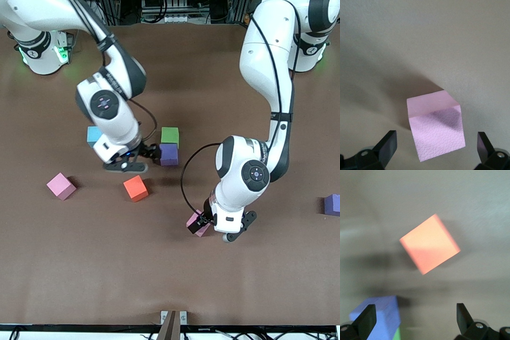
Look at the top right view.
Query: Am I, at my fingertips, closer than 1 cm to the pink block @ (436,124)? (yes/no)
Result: No.
